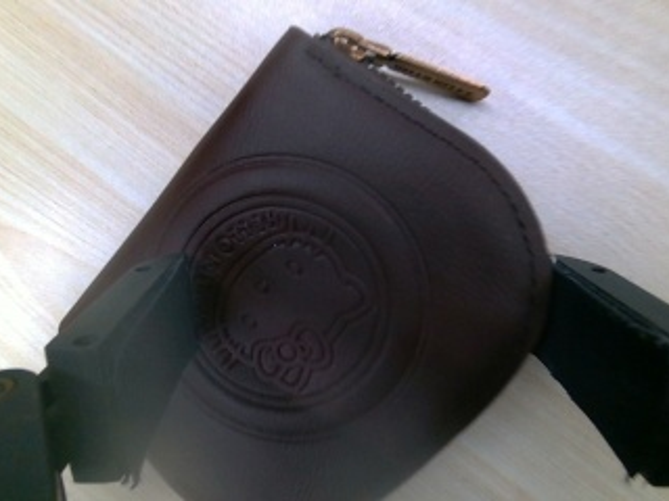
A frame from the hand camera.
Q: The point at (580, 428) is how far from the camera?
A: approx. 0.122m
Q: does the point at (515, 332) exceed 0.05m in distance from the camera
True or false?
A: true
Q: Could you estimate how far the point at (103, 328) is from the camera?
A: approx. 0.065m
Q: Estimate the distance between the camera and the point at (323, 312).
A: approx. 0.099m
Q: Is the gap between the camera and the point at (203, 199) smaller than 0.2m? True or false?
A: true
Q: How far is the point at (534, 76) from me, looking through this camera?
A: approx. 0.108m
